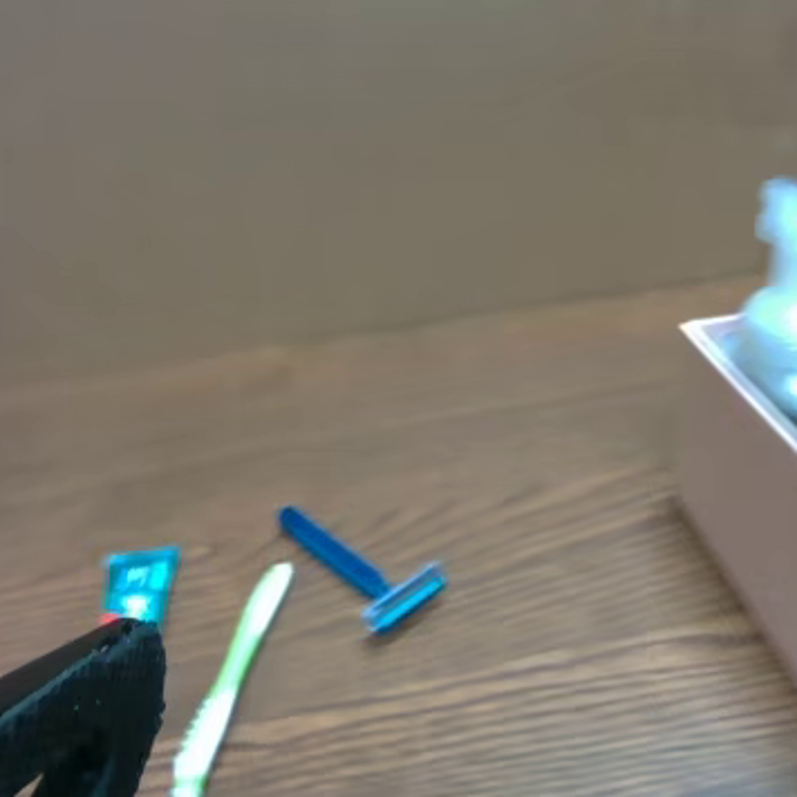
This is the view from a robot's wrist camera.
(1) In the approach direction, what's the distance between the fingertips and the blue razor?
Solution: 18.5 cm
(2) What is the remaining forward travel for the fingers to reach the green toothbrush?
Solution: 13.5 cm
(3) Move the end effector until it points at the green toothbrush — how far in each direction, sideways and vertical?
Solution: 11.7 cm to the left and 16.9 cm down
(4) left or right of the gripper, the blue razor?
Solution: left
